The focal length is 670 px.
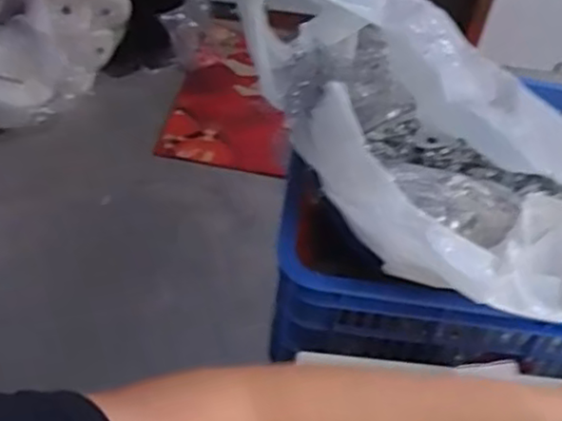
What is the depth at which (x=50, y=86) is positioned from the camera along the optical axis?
1.85 m

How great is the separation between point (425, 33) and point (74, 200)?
1.20 metres

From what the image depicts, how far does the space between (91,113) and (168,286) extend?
1.835ft

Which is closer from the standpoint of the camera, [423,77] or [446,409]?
[446,409]

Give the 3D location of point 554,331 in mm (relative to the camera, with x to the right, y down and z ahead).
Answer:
(249, 110, 597)

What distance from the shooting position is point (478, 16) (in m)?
2.15

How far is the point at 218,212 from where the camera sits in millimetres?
1713

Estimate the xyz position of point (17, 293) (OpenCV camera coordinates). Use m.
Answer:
(-0.661, 0.208, 1.700)

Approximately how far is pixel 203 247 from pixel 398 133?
3.812 ft

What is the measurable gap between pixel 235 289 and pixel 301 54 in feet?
3.74

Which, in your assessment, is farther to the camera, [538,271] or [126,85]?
[126,85]

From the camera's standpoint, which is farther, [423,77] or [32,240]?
[32,240]

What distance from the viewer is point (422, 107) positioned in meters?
0.62

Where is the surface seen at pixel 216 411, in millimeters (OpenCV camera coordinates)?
(-35, 111, 368)

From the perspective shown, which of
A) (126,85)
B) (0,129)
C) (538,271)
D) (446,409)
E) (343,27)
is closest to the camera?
(446,409)

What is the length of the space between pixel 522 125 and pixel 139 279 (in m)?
1.32

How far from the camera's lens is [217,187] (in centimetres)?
175.8

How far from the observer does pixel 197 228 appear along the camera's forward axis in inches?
67.56

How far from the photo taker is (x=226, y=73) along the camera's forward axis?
7.085 ft

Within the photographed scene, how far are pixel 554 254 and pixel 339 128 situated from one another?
0.22m

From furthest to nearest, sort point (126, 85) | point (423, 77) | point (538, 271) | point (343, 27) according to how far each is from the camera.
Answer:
point (126, 85), point (343, 27), point (423, 77), point (538, 271)

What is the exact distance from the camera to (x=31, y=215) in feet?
5.45

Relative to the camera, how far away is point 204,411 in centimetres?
36.6
